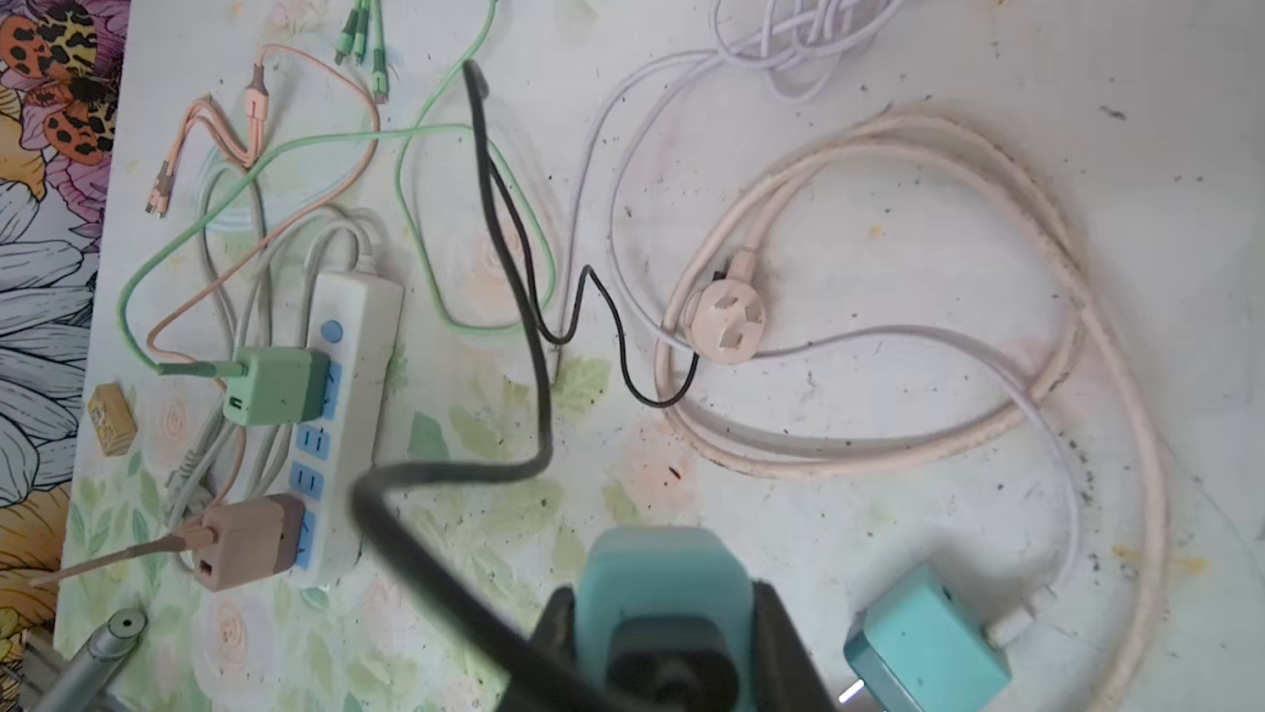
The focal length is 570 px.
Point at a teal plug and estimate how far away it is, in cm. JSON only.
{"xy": [920, 656], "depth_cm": 21.1}
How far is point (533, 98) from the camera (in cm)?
34.6
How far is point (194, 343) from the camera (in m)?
0.489
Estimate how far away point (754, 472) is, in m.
0.251
